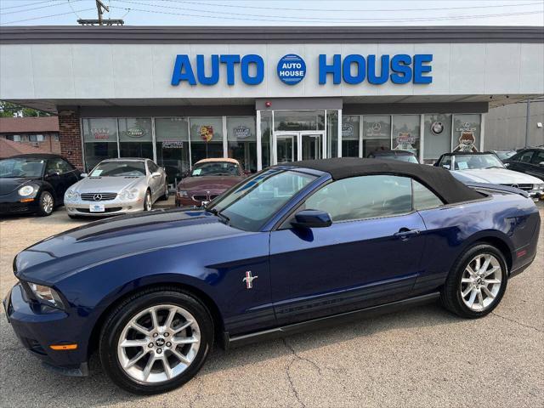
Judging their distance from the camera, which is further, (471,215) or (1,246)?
(1,246)

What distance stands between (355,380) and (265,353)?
0.74 m

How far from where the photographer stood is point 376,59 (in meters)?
13.1

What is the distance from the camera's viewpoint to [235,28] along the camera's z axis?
41.5 feet

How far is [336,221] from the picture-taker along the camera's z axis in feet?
10.2

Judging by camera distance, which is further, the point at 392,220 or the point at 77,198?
the point at 77,198

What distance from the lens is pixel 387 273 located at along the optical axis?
3184mm

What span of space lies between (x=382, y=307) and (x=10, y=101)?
14.4 meters

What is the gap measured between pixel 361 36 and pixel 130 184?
355 inches

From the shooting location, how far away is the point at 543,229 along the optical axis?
7633 millimetres

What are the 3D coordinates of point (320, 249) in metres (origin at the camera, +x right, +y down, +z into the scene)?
(0.37, 0.34, 2.93)

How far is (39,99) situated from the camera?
1273 centimetres

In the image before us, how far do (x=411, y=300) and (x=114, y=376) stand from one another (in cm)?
239

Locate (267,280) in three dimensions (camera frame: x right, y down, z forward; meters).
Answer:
(-0.03, 0.55, 2.79)

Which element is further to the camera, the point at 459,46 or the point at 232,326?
the point at 459,46

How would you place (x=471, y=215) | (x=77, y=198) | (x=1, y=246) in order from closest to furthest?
(x=471, y=215) < (x=1, y=246) < (x=77, y=198)

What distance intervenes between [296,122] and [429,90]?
470 centimetres

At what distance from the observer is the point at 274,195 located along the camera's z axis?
3.38 m

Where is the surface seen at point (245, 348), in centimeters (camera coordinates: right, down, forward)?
(-22, 119, 321)

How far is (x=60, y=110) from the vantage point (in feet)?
47.2

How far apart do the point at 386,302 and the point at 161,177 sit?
955 centimetres

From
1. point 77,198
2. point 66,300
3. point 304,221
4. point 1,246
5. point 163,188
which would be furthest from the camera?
point 163,188

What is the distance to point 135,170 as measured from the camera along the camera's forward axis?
10.3m
